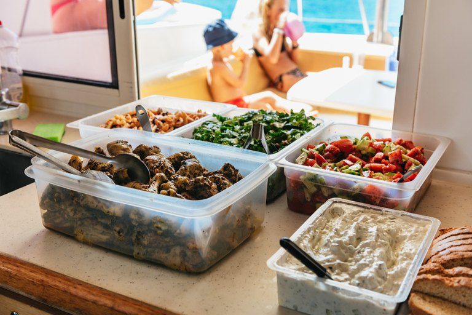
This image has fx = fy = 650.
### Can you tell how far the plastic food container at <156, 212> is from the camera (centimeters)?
roughly 98.6 cm

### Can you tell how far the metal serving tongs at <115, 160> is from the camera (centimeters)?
roughly 110.6 cm

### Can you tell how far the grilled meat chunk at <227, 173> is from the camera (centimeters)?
roughly 109.1 cm

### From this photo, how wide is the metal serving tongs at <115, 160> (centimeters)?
roughly 4.4 cm

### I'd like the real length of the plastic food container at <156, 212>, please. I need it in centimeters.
roughly 36.2 cm

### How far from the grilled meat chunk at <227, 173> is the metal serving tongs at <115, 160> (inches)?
roughly 7.6 in

